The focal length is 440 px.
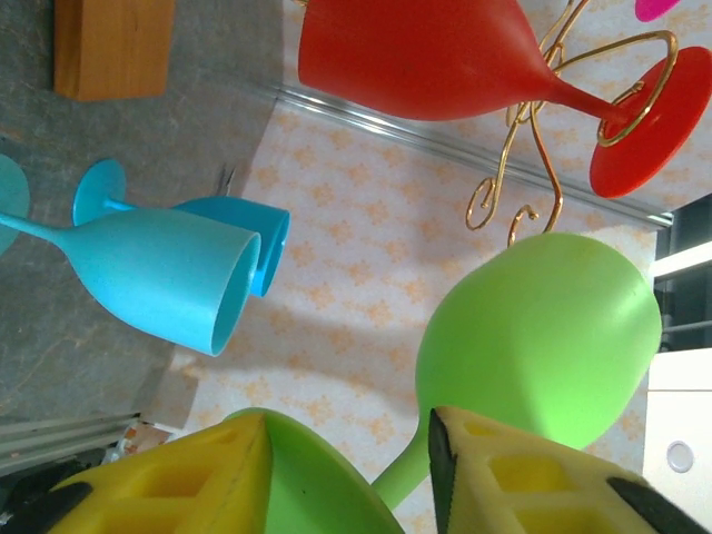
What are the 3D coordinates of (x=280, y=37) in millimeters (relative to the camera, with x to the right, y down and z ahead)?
(-131, -435, 820)

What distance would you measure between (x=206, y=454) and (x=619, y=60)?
2.784ft

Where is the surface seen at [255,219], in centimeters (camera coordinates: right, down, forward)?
(-8.0, -4.1, 36.9)

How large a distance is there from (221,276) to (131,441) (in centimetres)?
53.0

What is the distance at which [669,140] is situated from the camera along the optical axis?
189mm

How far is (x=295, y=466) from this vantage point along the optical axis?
0.301ft

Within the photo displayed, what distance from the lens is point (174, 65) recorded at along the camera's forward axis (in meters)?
0.448

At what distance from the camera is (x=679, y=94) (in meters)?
0.190

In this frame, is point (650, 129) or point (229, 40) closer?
point (650, 129)

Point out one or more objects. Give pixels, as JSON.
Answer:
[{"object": "green glass", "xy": [534, 345]}, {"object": "red glass", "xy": [445, 56]}]

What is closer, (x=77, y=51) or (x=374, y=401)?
(x=77, y=51)

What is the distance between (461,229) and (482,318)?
821mm

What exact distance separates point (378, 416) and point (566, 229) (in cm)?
59.9

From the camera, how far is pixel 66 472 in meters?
0.460

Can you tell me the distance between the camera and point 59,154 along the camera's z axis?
321 mm

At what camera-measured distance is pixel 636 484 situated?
0.199 ft

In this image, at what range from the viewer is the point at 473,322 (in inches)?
7.05

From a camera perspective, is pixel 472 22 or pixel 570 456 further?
pixel 472 22
